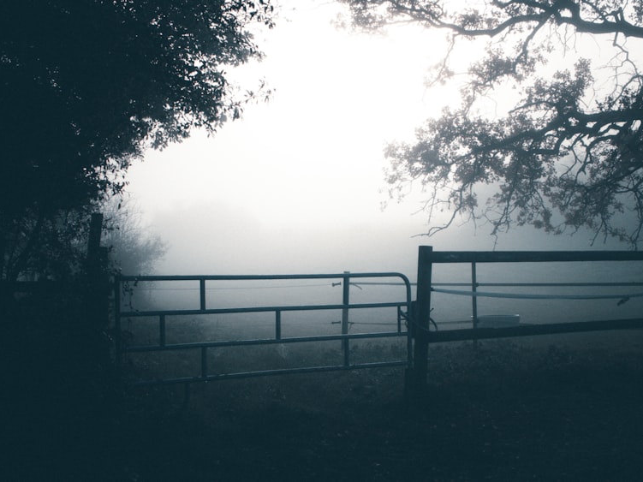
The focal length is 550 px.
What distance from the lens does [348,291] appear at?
7.92 meters

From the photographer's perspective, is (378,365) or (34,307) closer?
(34,307)

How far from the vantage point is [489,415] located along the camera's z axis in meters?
5.52

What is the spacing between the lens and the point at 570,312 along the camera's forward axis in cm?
2412

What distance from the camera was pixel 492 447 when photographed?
4.72m

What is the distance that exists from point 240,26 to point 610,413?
5729mm

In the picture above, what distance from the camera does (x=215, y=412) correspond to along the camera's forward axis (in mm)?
5935

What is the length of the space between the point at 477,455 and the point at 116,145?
4.42 m

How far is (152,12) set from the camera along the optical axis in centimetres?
518

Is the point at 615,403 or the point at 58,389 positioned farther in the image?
the point at 615,403

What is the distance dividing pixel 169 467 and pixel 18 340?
59.3 inches

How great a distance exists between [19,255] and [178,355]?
633cm

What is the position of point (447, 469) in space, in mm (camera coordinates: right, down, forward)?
(1009, 1827, 4356)

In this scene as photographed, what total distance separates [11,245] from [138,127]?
159cm

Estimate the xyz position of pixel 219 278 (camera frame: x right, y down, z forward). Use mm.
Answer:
(-1109, 414, 6154)

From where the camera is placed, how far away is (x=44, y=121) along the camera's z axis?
4548 millimetres

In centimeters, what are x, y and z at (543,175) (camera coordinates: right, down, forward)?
(565, -168, 1372)

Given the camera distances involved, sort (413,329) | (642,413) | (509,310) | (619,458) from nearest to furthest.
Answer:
1. (619,458)
2. (642,413)
3. (413,329)
4. (509,310)

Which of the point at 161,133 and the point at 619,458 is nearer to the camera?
the point at 619,458

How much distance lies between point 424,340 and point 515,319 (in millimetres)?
4970

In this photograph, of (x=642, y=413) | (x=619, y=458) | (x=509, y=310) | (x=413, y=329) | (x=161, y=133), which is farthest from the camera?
(x=509, y=310)

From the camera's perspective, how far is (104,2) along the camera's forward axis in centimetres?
483
